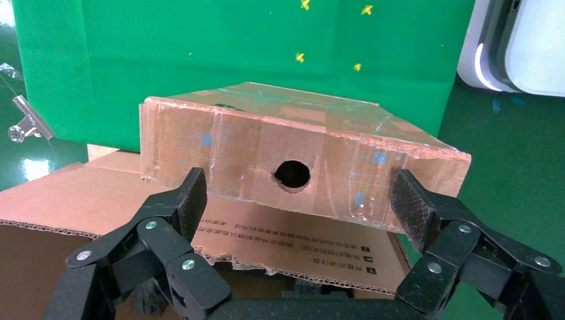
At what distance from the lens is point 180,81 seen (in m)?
0.38

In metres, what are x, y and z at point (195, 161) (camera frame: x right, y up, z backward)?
(-0.052, 0.001, -0.171)

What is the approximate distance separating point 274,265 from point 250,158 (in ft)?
0.37

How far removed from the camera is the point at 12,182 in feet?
1.38

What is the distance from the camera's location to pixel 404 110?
0.38 m

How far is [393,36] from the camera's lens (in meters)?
0.35

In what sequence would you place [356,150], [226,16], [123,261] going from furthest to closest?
[226,16], [356,150], [123,261]

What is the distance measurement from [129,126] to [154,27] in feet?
0.44

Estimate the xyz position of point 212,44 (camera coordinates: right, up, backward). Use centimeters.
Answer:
(-8.8, 14.9, -36.1)

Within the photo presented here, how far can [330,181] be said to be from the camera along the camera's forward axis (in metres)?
0.16

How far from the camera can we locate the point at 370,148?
6.15 inches

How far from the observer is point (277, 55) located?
1.198 feet

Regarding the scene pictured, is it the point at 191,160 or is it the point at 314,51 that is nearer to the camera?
the point at 191,160

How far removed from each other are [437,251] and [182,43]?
0.37 m

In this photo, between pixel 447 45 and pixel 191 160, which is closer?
pixel 191 160

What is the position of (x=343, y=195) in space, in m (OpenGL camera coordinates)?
(0.034, -0.018, -0.165)

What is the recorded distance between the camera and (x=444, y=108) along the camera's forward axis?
37.8 centimetres

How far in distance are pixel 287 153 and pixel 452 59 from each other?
12.26 inches

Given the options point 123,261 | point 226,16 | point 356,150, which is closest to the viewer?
point 123,261

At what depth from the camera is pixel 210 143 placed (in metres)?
0.17

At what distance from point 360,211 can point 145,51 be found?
0.34 metres

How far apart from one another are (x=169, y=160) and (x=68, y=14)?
31.8cm

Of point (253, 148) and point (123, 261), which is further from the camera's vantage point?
point (253, 148)
